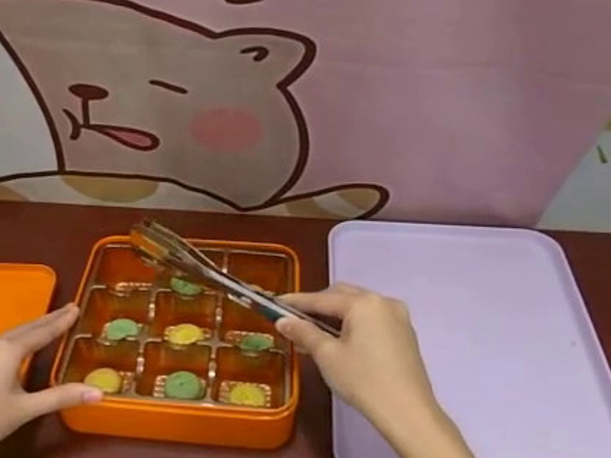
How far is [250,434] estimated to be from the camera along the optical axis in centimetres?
48.5

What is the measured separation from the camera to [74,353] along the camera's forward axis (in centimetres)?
50.9

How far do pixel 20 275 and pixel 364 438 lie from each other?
345 mm

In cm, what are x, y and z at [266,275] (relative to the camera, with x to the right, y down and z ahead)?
(-3.5, 4.6, 60.6)

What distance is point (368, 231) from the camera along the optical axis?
0.689 metres

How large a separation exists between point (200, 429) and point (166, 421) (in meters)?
0.026

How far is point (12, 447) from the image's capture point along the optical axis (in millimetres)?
491

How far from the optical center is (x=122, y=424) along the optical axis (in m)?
0.495

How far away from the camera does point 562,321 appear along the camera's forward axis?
637 millimetres

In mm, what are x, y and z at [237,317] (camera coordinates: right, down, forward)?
(-61, 87, 604)

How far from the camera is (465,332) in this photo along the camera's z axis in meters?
0.630

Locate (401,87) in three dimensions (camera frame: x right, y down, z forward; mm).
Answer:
(76, -129, 586)

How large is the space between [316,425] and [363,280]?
180 millimetres

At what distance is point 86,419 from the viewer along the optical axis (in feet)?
1.649

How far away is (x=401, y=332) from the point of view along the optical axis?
1.444 feet
